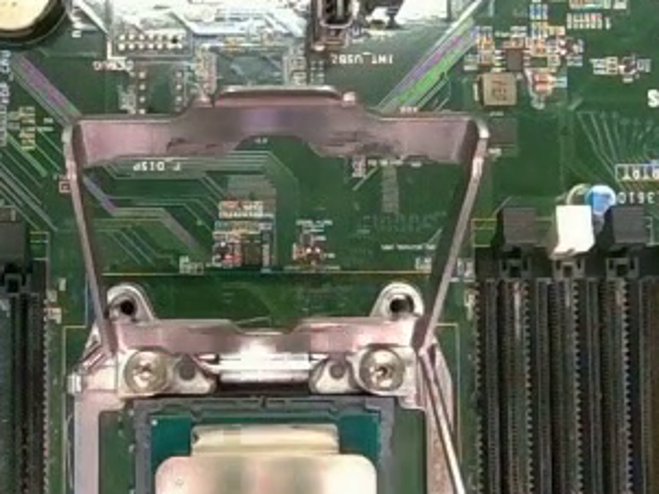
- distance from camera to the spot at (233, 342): 6.7 inches.
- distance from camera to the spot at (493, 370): 7.1 inches.
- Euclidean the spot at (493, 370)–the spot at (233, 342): 2.1 inches.
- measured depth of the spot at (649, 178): 7.4 inches.
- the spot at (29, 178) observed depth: 6.8 inches.
